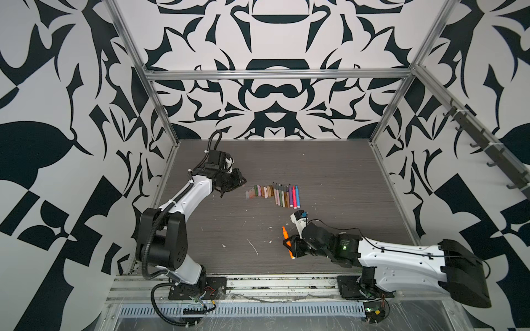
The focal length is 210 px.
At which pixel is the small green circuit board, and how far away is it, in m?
(375, 315), 0.709 m
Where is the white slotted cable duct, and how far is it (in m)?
(162, 310), 0.713 m
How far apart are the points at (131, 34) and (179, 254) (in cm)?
87.3
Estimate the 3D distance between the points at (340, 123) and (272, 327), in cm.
99.8
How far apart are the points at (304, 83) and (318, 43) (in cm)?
19.1
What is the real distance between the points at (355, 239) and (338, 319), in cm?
32.9
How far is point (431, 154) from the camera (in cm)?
85.1
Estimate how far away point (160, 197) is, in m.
1.040
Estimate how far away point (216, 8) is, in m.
0.769
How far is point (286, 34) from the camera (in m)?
0.837
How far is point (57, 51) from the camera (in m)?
0.570
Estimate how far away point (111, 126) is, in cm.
76.4
